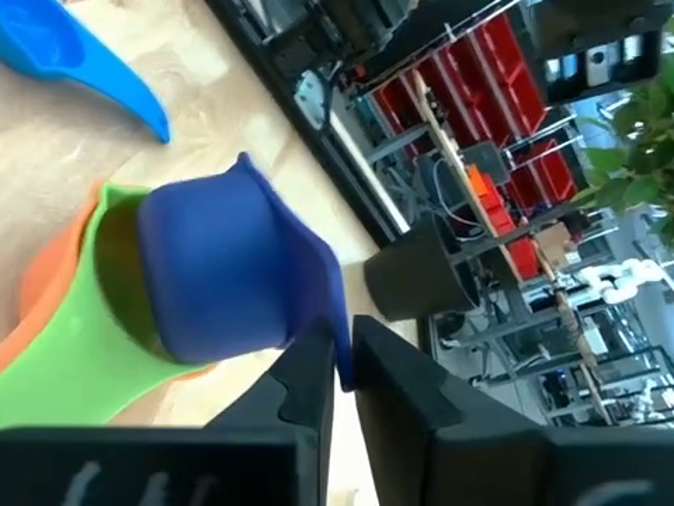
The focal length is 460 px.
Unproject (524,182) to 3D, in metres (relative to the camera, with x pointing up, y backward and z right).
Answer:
(0.596, -3.978, 1.565)

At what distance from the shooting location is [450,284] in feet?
1.497

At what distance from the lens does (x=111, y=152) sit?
0.251m

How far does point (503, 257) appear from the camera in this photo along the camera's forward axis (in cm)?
351.0

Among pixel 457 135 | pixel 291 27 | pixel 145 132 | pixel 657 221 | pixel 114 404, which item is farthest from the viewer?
pixel 457 135

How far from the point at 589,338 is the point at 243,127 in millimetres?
3533

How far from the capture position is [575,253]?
138.97 inches

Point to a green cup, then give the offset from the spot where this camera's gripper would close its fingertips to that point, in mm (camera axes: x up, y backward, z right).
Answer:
(58, 380), offset (-18, -15, -82)

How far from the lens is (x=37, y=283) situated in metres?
0.170

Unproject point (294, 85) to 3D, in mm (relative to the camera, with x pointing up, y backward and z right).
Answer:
(186, -502, -48)

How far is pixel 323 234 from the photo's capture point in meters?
0.465

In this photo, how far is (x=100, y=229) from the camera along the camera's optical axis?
15.8 centimetres

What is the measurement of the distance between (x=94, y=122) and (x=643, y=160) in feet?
1.308

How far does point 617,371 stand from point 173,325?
5.329m

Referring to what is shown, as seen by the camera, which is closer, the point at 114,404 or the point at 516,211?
the point at 114,404

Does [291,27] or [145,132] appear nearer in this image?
[145,132]

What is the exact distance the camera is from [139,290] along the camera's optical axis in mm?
158

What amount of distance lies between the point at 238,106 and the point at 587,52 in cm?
27.8
